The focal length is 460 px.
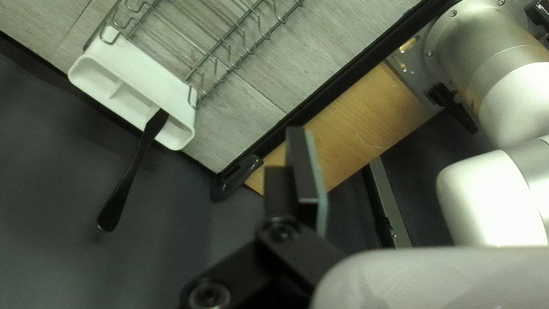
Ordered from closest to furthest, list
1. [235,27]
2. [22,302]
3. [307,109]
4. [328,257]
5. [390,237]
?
[328,257] → [22,302] → [235,27] → [307,109] → [390,237]

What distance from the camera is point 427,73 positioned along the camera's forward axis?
0.621 meters

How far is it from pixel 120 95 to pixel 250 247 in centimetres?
45.8

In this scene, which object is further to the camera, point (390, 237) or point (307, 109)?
point (390, 237)

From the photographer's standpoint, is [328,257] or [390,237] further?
[390,237]

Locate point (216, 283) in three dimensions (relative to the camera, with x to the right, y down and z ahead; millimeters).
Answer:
(-13, 28, 98)

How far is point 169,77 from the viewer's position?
58.4cm

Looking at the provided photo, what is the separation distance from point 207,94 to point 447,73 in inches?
12.34

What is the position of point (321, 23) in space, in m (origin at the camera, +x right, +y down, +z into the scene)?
(0.058, -0.165, 0.575)

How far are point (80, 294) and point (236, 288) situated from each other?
43.9 cm

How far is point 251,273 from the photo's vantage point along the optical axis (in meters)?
0.102

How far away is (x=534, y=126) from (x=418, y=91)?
248 mm

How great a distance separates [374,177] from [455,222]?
581 mm

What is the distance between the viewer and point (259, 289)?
99mm

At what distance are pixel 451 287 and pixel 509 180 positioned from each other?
32.6cm

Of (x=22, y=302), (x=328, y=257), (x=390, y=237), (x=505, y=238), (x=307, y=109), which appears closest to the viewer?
(x=328, y=257)

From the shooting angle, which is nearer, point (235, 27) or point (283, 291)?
point (283, 291)

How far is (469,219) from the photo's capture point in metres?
0.375

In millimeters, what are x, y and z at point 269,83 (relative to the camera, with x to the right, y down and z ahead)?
(-7, -98, 628)

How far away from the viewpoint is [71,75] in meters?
0.495

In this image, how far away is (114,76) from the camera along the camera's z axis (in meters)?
0.507

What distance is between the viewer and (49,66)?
1.993 ft

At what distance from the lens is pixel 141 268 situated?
1.776 ft
